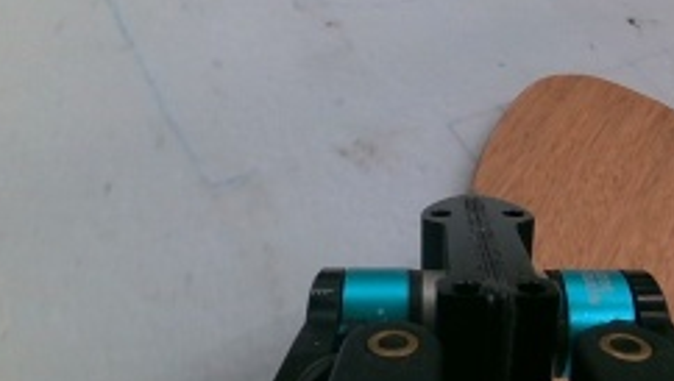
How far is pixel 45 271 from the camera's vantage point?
0.445 ft

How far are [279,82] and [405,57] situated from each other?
0.137ft

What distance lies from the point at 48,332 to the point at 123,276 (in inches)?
0.70

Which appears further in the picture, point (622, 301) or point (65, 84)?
point (65, 84)

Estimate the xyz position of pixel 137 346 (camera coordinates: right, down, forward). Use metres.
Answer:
(-0.040, 0.032, 0.127)

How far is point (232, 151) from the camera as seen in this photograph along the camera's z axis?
0.533ft

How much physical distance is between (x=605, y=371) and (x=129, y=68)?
154 millimetres

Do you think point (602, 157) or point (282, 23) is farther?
point (282, 23)

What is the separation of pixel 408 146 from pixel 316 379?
0.345 ft

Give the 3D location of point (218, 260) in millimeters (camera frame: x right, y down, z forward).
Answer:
(-26, 16, 141)

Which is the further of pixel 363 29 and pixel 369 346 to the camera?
pixel 363 29

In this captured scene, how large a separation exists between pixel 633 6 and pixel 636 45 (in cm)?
2.6

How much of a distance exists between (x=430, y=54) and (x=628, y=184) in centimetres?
7.5

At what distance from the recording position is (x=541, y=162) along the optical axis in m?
0.16

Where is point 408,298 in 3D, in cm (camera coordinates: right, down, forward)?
(1.0, 1.5, 8.0)

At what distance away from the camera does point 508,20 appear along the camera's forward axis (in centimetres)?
21.2

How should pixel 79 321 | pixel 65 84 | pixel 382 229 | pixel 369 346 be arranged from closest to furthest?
pixel 369 346 → pixel 79 321 → pixel 382 229 → pixel 65 84

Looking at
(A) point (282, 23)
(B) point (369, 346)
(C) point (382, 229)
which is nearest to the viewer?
(B) point (369, 346)

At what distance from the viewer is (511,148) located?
0.549 feet

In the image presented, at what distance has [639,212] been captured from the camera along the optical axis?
0.511 ft

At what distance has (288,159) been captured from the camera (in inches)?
6.39

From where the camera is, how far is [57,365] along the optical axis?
0.12m

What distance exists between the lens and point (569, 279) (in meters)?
0.08
